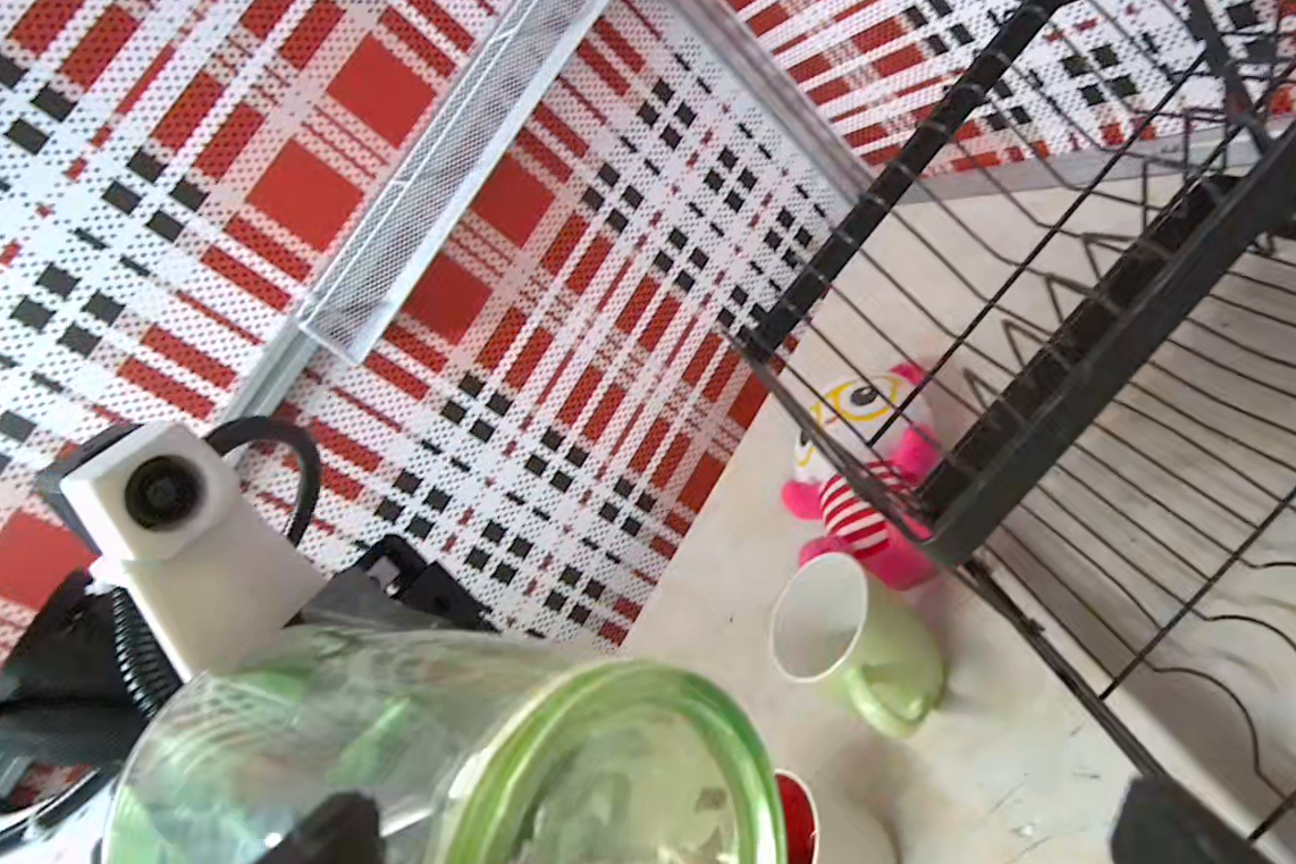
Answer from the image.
Q1. For the shortest reach from an image edge to the pale green ceramic mug, should the arm enter from the right or left edge?
A1. right

Q2. To move the pale green ceramic mug toward the middle of the image, do I slide it left or right?
A2. left

